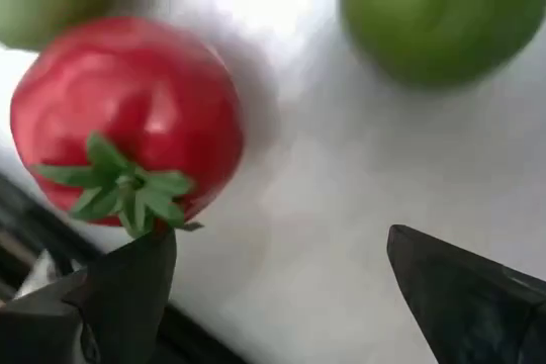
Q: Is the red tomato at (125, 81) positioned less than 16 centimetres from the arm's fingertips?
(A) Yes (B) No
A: A
